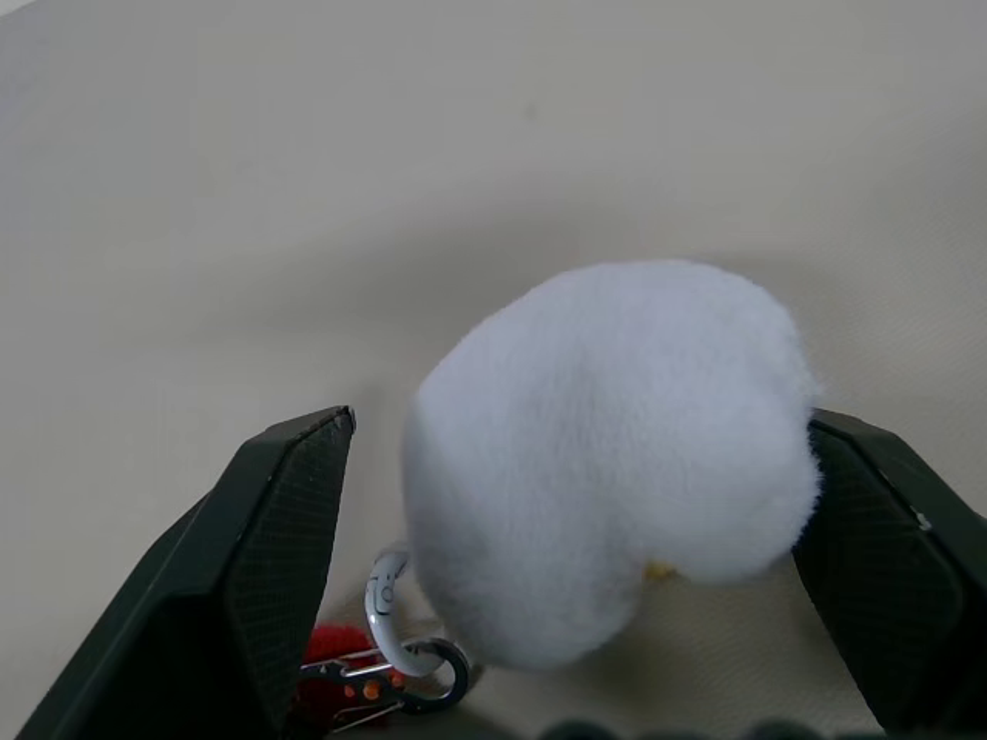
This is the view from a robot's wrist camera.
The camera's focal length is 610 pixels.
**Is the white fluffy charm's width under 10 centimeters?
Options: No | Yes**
Yes

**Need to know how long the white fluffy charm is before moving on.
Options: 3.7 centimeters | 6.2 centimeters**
6.2 centimeters

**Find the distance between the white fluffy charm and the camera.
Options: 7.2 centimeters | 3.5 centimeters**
7.2 centimeters

